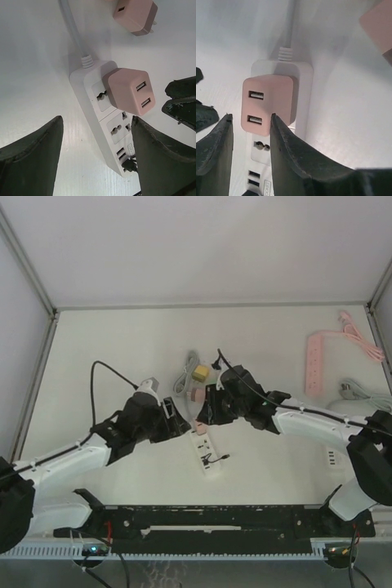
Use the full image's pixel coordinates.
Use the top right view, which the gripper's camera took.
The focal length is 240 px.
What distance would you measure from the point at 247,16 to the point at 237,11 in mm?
14

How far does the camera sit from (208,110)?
0.516 feet

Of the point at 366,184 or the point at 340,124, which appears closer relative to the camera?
the point at 366,184

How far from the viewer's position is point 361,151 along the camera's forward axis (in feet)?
0.73

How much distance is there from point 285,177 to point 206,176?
0.03 m

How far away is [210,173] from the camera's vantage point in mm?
64

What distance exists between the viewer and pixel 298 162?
3.14 inches

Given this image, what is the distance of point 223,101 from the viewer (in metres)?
0.27

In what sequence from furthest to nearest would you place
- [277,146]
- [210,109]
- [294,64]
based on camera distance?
[294,64] → [210,109] → [277,146]

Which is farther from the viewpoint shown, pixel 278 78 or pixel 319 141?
pixel 319 141

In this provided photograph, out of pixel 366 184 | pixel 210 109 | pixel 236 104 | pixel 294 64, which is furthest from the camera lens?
pixel 236 104

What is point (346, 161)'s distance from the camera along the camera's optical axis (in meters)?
0.23

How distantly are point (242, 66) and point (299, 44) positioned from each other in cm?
6.8

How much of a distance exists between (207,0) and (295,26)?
11.2cm

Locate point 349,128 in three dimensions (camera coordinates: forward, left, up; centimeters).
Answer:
(22.3, -4.8, -2.7)

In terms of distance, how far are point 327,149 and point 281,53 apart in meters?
0.10

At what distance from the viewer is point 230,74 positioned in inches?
10.23

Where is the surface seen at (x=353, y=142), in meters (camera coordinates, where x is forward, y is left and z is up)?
(0.223, -0.051, -0.039)

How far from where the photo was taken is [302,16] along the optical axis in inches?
8.71

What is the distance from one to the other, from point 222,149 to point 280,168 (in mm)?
23

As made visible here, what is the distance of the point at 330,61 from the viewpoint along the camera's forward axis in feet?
0.72

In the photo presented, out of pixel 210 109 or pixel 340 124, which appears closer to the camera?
pixel 210 109

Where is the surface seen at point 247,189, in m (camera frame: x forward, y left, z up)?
(0.237, 0.048, -0.092)
